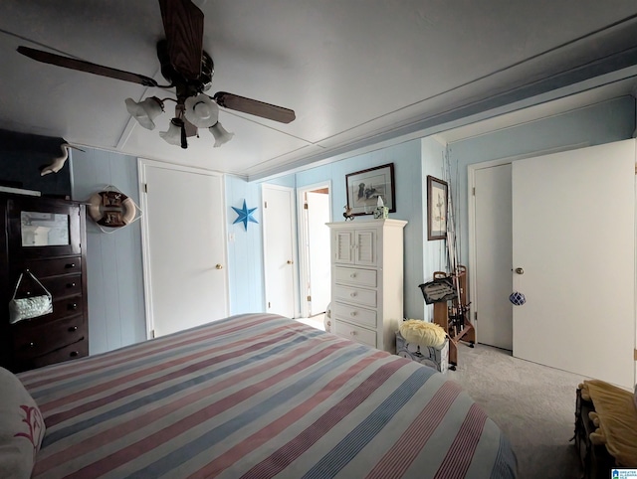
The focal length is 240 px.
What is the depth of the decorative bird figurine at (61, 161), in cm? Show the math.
Edges: (40, 176), (78, 146)
Physical span ~ 36.3 cm
Apparent span = sqrt((78 - 40)**2 + (176 - 146)**2) = 48 px
Distance = focal length * physical span / apparent span = 240 * 36.3 / 48 = 181.5 cm
